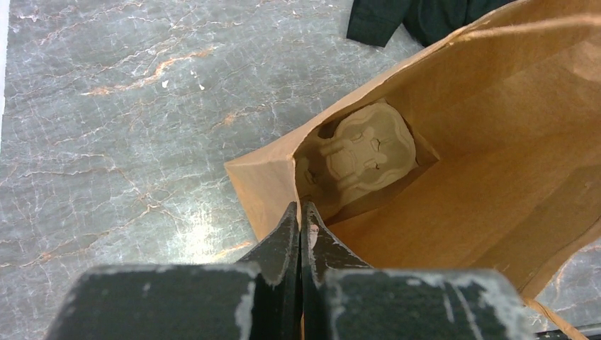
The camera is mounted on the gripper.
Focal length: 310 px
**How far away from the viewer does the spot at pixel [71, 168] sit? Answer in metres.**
0.373

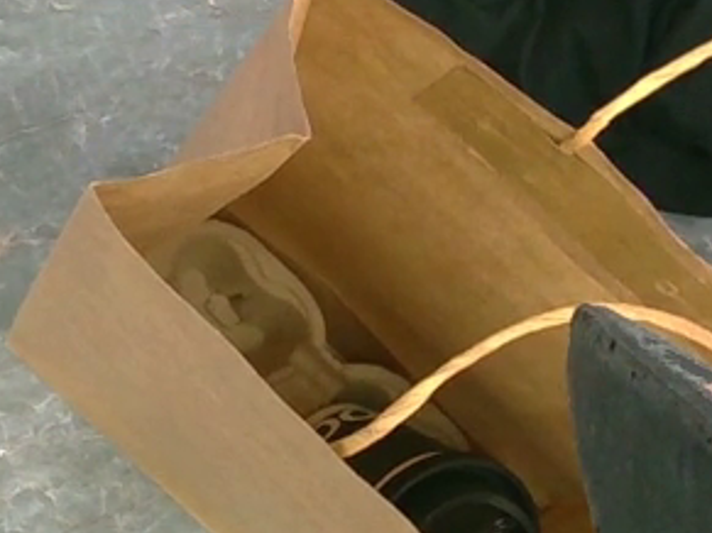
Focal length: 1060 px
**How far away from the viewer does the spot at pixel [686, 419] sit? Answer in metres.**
0.112

